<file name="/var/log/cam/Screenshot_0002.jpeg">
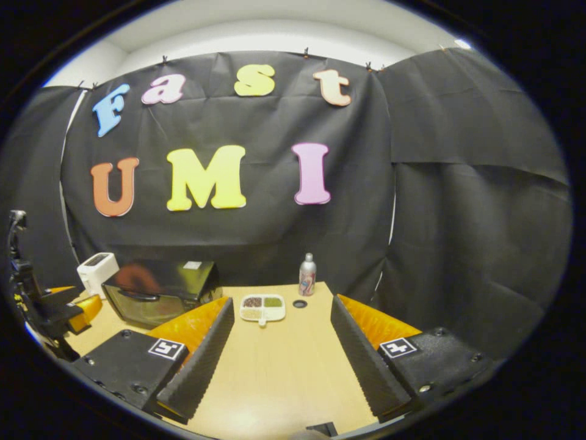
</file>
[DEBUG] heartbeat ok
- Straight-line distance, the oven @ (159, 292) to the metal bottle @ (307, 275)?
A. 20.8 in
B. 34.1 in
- A. 20.8 in
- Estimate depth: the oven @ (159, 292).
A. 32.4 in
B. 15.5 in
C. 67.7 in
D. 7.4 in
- B. 15.5 in
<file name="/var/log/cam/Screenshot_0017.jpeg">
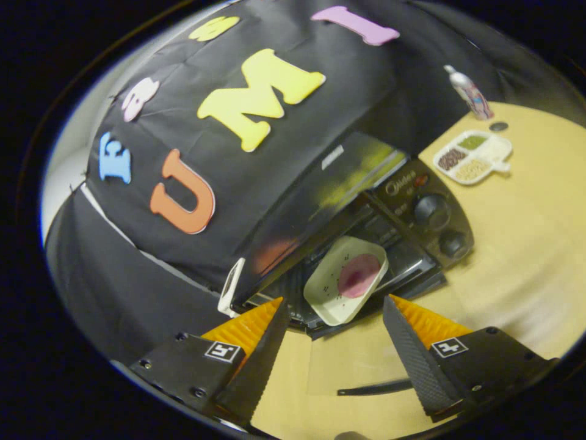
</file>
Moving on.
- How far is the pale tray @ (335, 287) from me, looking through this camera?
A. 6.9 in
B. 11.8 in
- B. 11.8 in
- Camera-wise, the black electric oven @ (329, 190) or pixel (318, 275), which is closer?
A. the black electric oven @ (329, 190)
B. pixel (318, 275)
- A. the black electric oven @ (329, 190)
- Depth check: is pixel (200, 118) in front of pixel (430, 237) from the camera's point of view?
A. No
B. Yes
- A. No
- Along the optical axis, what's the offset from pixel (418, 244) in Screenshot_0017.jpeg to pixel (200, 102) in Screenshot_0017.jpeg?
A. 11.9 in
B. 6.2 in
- A. 11.9 in
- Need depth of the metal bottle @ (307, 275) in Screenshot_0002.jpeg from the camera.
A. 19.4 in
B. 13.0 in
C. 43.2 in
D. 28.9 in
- D. 28.9 in
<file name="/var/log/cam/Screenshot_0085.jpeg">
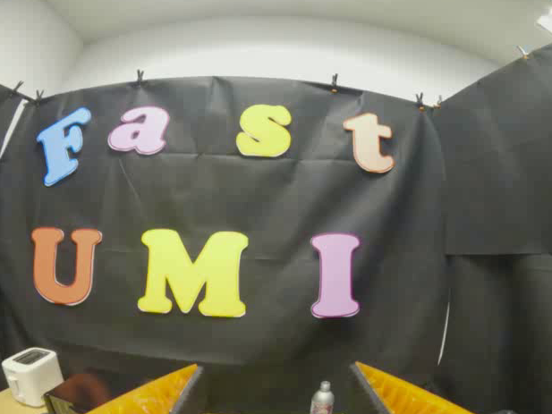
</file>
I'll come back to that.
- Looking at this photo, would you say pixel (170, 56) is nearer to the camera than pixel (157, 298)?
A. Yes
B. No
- B. No
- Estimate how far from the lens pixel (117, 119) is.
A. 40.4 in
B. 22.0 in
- A. 40.4 in
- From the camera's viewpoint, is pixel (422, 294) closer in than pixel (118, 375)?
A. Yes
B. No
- B. No
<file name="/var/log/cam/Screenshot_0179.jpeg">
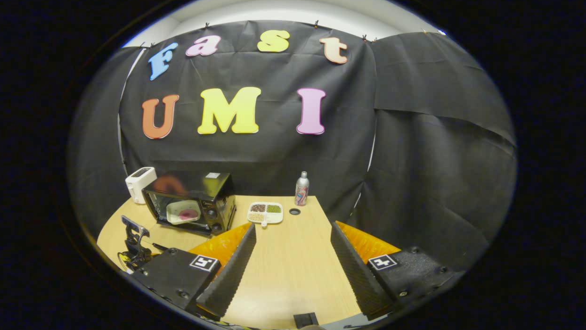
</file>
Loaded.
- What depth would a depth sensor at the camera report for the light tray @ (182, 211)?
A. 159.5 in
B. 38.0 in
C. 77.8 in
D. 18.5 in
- D. 18.5 in
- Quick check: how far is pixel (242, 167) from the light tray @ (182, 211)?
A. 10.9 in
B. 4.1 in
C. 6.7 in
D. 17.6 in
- D. 17.6 in
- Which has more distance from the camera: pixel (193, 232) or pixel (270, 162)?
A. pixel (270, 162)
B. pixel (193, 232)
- A. pixel (270, 162)
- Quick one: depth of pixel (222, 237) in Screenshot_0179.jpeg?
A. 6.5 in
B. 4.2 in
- B. 4.2 in
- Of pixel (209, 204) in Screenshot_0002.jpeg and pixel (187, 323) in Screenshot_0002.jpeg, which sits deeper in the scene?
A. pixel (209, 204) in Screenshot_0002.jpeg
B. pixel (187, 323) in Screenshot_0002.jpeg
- A. pixel (209, 204) in Screenshot_0002.jpeg
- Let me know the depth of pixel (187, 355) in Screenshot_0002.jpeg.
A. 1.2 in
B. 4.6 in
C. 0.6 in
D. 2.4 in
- D. 2.4 in
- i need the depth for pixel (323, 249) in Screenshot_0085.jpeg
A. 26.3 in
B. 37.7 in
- B. 37.7 in
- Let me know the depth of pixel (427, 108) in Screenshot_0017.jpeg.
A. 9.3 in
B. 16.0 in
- B. 16.0 in
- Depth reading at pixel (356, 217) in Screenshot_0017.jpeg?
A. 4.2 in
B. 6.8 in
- B. 6.8 in
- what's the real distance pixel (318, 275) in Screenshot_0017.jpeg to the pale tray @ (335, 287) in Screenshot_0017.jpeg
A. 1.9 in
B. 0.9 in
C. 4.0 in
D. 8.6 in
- A. 1.9 in
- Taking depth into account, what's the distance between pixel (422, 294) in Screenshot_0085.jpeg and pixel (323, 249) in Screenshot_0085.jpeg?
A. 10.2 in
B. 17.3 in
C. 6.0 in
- B. 17.3 in
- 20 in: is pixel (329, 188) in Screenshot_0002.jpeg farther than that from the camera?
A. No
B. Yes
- B. Yes
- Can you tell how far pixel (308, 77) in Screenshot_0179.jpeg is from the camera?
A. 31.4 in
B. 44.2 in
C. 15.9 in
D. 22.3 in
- A. 31.4 in
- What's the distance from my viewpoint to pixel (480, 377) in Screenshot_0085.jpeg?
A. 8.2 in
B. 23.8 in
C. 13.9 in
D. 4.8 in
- B. 23.8 in
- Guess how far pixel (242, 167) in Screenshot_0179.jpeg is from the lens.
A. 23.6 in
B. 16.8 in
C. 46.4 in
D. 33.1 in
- D. 33.1 in
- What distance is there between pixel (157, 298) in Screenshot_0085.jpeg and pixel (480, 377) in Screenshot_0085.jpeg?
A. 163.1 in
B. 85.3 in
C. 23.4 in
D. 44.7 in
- D. 44.7 in
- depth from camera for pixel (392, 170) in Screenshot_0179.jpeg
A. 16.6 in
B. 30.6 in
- B. 30.6 in
